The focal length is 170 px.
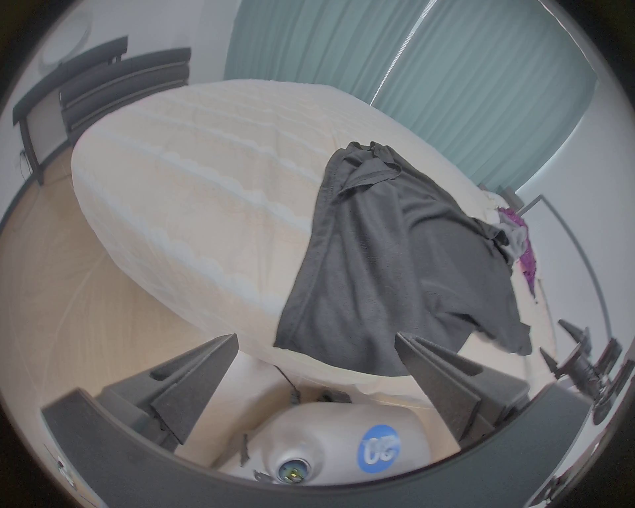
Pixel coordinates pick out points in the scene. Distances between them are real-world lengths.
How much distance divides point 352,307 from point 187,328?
490 mm

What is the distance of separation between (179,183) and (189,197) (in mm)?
24

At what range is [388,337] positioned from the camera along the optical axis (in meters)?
0.12

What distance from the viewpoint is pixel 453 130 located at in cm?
101.7

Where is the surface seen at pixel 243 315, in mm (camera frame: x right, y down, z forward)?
(-60, 49, 128)

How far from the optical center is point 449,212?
0.28 metres

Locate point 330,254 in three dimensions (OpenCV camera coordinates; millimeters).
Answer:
(11, 0, 144)

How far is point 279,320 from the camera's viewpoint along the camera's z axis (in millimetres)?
122

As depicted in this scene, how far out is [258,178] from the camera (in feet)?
0.53

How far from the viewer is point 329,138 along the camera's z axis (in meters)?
0.27

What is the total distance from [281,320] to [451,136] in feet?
6.12

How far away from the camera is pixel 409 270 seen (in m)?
0.14

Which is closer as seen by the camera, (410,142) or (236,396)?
(236,396)

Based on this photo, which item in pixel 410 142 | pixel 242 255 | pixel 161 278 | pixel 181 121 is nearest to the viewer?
pixel 242 255

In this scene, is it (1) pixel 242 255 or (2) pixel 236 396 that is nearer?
(1) pixel 242 255

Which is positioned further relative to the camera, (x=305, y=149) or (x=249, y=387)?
(x=249, y=387)

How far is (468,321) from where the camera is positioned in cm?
15.4

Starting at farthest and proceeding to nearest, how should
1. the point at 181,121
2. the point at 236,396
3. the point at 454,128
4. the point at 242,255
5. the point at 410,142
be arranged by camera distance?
the point at 454,128 > the point at 410,142 > the point at 236,396 > the point at 181,121 > the point at 242,255

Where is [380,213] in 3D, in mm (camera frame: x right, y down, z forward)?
(70, -45, 180)

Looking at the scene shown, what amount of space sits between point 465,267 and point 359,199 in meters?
0.20

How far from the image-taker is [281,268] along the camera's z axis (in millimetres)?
128

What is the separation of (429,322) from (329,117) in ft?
1.49

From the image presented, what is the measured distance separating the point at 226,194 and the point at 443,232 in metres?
0.30
